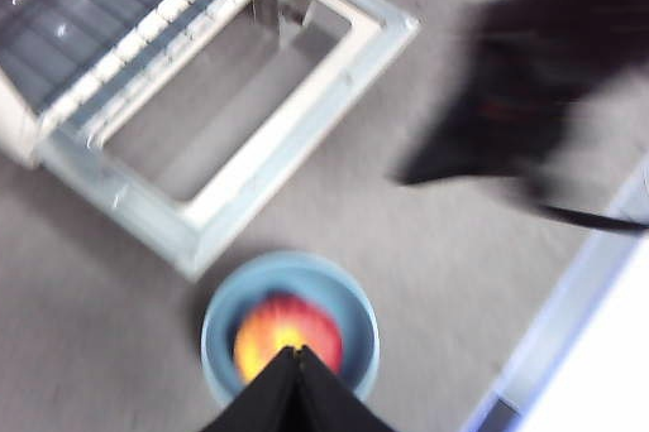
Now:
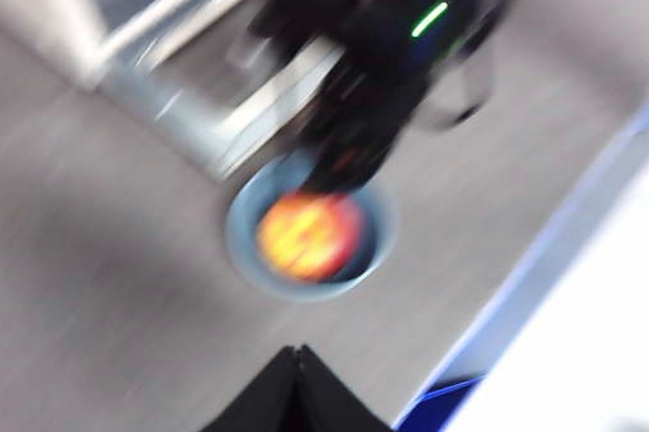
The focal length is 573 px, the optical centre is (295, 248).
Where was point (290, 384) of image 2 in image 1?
on the gripper
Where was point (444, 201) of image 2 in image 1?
[436, 276]
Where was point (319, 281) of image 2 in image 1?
hidden
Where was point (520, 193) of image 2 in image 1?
[518, 261]
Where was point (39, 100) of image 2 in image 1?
out of view
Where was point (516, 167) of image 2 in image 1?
[513, 229]
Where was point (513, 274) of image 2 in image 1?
[513, 359]
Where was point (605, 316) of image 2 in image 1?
[612, 402]
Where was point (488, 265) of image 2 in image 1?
[487, 351]
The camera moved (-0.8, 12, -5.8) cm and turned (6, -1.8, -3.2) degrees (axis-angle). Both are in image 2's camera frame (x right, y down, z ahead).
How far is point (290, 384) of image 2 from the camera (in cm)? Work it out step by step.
Same point in image 1: it moves with the camera, so can't triangulate
Depth by eye ≈ 10.9 cm
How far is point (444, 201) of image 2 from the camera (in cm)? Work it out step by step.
Same point in image 1: (436, 276)
Lens distortion: small
Corrected for the turn = (436, 276) rotated by (-6, 1.8, 3.2) degrees = (453, 346)
Parallax in y = 346 − 201 = 145 px
Pixels from centre = 346 − 248 = 98 px
Depth = (focal length × move down − pixels from centre × move ahead) / parallax = (573 × 12 − 98 × (-5.8)) / 145 = (6876 − (-568.4)) / 145 = 7444.4 / 145 = 51.3 cm
